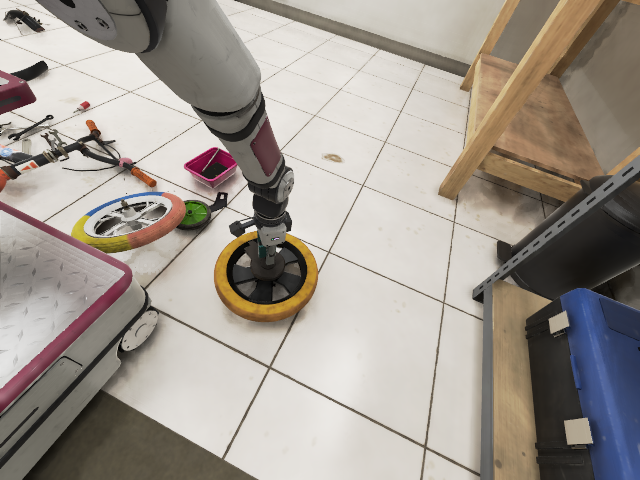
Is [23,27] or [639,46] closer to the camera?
[639,46]

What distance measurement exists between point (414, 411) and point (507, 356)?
0.271 m

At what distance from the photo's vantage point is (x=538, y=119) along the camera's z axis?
51.52 inches

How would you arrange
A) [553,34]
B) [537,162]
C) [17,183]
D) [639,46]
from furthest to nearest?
[639,46], [537,162], [17,183], [553,34]

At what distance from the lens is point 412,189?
1220mm

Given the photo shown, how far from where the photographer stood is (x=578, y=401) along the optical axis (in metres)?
0.529

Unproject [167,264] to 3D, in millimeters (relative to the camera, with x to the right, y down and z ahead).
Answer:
(-443, 71, 807)

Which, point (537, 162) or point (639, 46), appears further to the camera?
point (639, 46)

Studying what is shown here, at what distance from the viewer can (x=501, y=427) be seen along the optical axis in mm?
592

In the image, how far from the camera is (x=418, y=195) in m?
1.201

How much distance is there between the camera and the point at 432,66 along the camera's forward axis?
90.00 inches

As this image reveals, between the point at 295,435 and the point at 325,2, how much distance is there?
9.530 ft

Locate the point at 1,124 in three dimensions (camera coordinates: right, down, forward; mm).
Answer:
(-1175, -426, 1024)

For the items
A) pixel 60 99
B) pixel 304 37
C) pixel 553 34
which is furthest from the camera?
pixel 304 37

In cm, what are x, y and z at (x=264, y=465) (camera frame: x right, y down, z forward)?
(-11.3, 46.0, 56.7)

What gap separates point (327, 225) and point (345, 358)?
0.459m

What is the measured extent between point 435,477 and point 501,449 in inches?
6.00

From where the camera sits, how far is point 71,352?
0.458 metres

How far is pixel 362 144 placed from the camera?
1.380 m

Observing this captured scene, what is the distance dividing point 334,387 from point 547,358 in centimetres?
49.9

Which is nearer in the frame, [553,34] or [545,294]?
[553,34]

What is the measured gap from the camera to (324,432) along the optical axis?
24.34 inches

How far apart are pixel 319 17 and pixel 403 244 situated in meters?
2.353
